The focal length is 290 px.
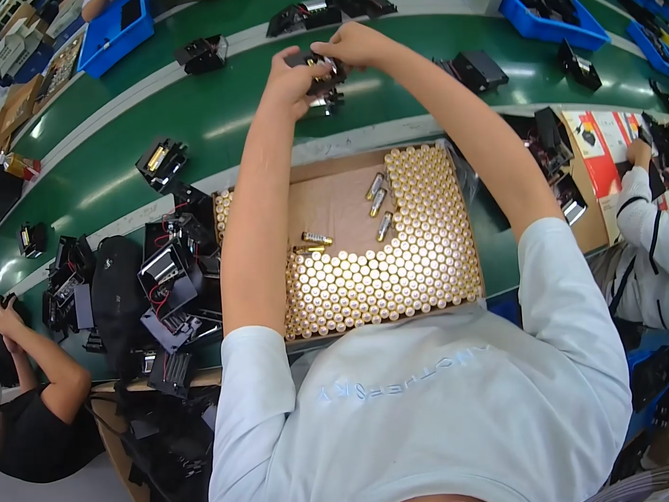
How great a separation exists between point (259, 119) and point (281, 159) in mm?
63

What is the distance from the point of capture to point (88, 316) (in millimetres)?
401

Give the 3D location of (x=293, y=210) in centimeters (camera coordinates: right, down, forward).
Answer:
(-6.5, -6.7, 47.1)

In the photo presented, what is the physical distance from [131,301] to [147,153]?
292 mm

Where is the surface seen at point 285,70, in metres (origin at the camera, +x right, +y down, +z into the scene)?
(-0.065, -0.258, 0.355)

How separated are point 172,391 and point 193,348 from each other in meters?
0.085

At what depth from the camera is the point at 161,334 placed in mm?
402

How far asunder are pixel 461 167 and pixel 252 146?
319mm

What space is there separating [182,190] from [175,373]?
0.976 feet

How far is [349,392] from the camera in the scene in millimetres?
248

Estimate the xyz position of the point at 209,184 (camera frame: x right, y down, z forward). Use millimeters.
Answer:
(-228, -125, 496)

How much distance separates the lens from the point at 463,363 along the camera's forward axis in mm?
237

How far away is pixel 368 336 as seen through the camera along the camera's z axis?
358 mm

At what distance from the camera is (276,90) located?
34.4 cm

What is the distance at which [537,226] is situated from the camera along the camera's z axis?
0.254 m

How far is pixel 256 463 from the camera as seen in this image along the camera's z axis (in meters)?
0.191

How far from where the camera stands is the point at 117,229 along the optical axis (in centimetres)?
50.4

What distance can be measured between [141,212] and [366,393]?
544mm
